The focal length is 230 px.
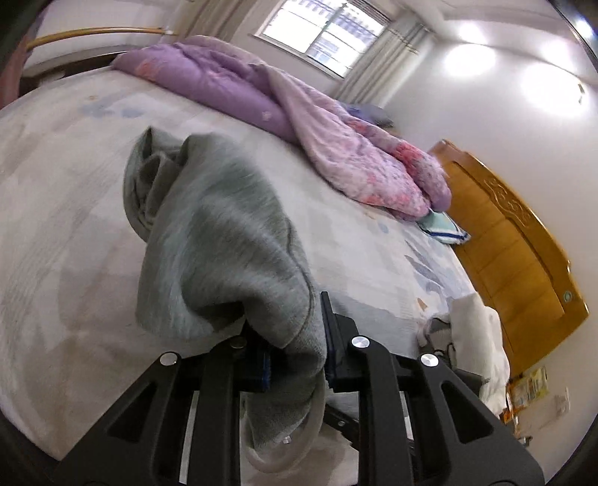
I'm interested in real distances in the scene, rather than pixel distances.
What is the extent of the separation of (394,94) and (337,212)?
3.20m

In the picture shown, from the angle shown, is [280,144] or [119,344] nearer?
[119,344]

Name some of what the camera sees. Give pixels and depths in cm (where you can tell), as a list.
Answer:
- small teal pillow [441,224]: 107.5 cm
- window [325,33]
- pale bed [56,186]
- large grey sweatshirt-like garment [224,239]: 8.1 cm
- wooden headboard [523,254]

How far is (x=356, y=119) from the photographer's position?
38.32 inches

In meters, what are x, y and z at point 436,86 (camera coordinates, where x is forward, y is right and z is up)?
(1.927, 1.668, 1.910)

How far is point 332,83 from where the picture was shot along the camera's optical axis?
259.8cm

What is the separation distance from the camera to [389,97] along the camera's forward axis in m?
2.67

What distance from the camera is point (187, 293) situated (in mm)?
80

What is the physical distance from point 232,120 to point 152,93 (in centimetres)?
29.5

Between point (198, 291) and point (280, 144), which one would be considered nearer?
point (198, 291)

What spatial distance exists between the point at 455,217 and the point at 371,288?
3.841 feet

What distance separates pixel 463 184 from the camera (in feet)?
4.04

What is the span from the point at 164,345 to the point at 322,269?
284 millimetres

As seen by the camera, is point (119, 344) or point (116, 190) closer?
point (119, 344)

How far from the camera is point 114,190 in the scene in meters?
0.24

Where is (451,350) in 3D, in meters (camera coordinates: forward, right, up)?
(0.324, 0.284, -0.202)

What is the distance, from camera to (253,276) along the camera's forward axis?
0.08 metres

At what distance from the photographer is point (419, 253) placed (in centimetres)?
78.6
